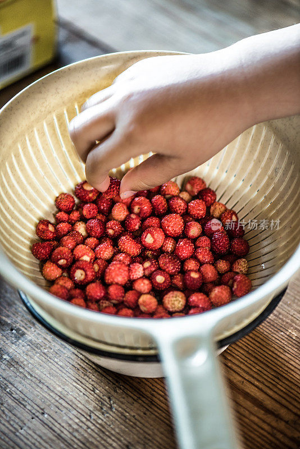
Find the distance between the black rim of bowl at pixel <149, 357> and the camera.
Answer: It's about 33.7 centimetres away.
